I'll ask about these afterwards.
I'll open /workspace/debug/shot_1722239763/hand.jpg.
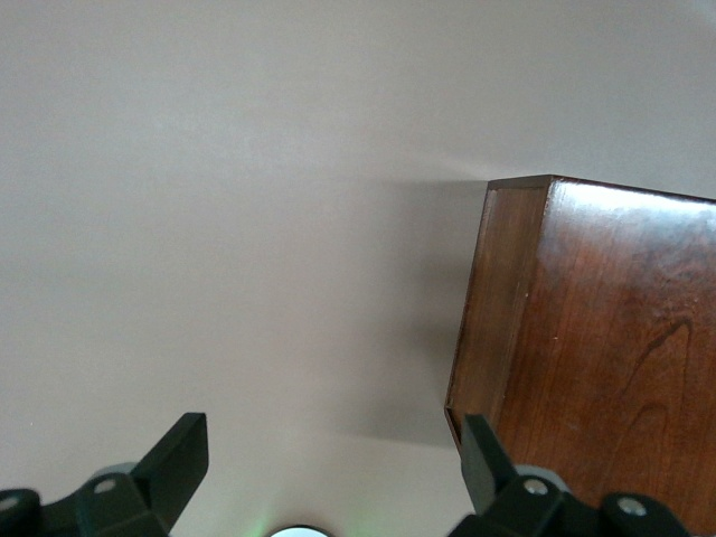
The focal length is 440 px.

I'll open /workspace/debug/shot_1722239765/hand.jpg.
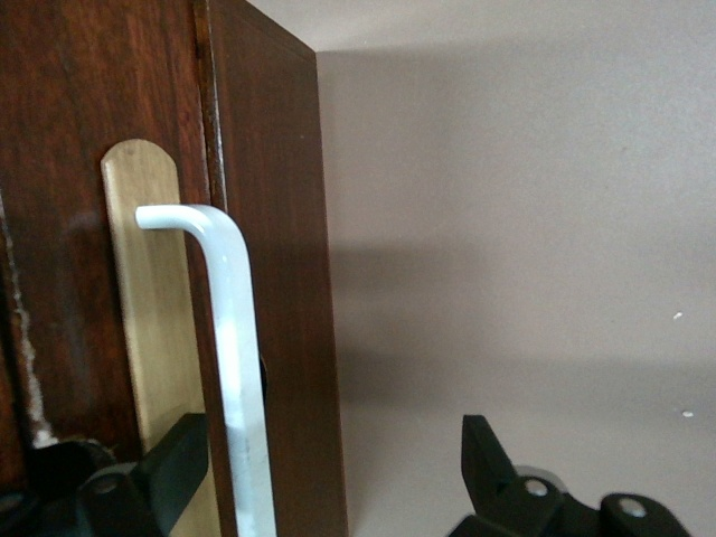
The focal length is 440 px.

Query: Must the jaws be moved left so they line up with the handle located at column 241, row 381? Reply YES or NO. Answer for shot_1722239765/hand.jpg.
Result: YES
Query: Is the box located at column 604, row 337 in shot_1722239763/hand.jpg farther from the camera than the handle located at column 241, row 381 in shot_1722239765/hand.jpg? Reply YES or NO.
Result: YES
